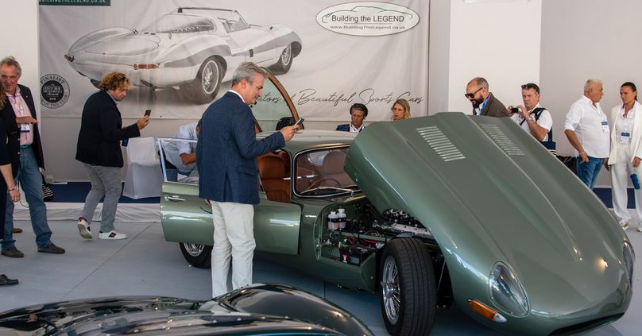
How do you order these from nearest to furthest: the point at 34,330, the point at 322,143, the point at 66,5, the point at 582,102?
the point at 34,330, the point at 322,143, the point at 582,102, the point at 66,5

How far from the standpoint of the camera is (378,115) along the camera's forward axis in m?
10.3

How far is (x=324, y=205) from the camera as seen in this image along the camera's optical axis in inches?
179

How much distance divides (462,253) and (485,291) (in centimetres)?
23

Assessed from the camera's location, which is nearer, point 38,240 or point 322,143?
point 322,143

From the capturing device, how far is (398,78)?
1019 centimetres

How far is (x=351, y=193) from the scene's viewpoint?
490 centimetres

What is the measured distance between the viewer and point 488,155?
417cm

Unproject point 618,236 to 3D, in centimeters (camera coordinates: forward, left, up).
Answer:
(388, -176, -40)

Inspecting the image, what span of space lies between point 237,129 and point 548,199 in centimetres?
192

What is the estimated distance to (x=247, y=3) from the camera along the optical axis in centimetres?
1012

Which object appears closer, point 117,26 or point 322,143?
point 322,143

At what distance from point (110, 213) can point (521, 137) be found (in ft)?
13.3

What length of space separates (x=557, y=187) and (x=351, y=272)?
1.39m

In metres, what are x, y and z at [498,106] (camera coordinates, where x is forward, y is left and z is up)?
(5.90, -1.60, 0.56)

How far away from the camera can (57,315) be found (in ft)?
7.97

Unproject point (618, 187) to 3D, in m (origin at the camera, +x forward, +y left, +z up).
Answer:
(7.29, -3.31, -0.21)

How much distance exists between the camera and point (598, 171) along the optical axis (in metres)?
7.29

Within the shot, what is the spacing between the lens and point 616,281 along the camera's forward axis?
3.50 m

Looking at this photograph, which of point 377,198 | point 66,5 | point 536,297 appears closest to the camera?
point 536,297

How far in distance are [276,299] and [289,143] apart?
2.39 metres

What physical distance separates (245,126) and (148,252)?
2539mm
